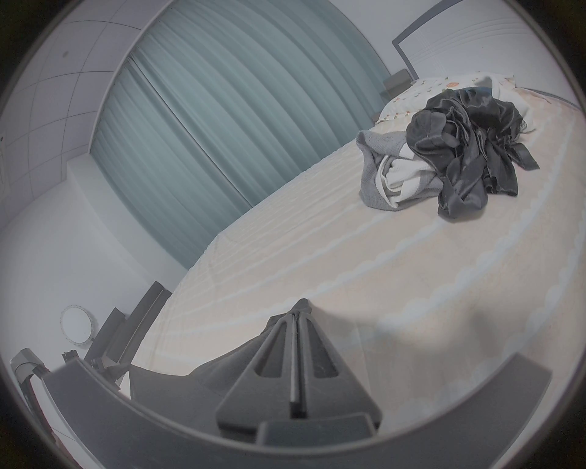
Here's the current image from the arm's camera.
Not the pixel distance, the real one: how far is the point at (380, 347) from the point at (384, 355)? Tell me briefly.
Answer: Best guess: 0.9 centimetres.
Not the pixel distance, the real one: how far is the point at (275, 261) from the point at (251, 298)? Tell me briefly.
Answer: Best guess: 9.1 centimetres.
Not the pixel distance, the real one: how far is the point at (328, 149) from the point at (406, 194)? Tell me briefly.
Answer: Best guess: 122.2 centimetres.
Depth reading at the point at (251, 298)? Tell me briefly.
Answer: Roughly 28.4 centimetres.
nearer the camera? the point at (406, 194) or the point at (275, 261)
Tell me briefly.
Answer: The point at (406, 194), I think.
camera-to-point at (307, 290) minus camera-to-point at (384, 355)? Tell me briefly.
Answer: About 11.6 centimetres further away.
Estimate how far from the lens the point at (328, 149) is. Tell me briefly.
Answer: The point at (328, 149) sits about 120.8 centimetres away.
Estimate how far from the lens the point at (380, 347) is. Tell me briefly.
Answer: It's roughly 10.8 centimetres from the lens.
